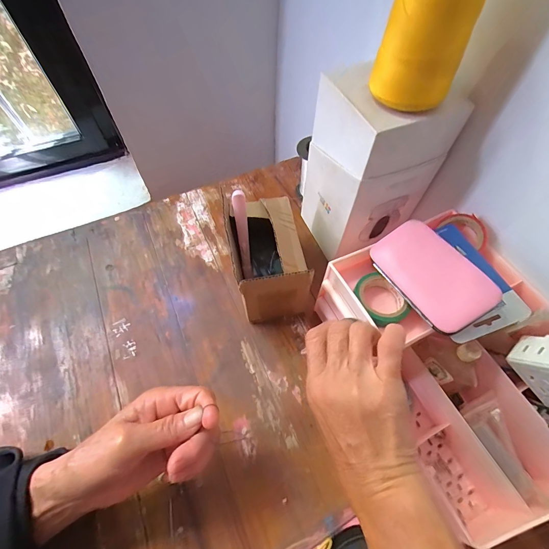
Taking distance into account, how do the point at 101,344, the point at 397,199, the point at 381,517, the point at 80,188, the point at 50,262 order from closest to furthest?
1. the point at 381,517
2. the point at 397,199
3. the point at 101,344
4. the point at 50,262
5. the point at 80,188

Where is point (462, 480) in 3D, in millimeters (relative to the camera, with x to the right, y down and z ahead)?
(190, 209, 308)

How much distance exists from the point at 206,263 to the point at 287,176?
0.22 meters

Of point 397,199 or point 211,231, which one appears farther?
point 211,231

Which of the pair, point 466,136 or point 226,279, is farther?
point 226,279

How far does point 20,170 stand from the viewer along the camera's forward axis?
690 millimetres

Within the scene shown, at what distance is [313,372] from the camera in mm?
249

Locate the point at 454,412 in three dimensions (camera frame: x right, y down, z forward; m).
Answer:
(0.196, 0.150, 0.331)

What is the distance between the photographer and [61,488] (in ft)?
0.76

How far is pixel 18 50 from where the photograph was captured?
1.31 m

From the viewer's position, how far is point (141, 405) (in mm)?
253

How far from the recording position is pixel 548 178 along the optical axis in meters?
0.52

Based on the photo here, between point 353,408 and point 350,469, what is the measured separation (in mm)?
41

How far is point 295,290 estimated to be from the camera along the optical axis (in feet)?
1.10

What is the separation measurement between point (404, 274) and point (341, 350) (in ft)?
0.34

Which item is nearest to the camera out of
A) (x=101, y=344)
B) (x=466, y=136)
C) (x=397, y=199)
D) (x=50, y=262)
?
(x=466, y=136)

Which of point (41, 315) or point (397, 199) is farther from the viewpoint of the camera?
point (41, 315)

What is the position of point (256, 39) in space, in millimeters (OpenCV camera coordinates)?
(-42, -542, 701)

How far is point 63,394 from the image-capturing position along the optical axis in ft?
1.15

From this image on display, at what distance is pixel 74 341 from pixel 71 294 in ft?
0.23

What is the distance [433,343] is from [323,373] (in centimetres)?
14.3

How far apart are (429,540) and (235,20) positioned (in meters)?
0.79

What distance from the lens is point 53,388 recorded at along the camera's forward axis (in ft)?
1.17
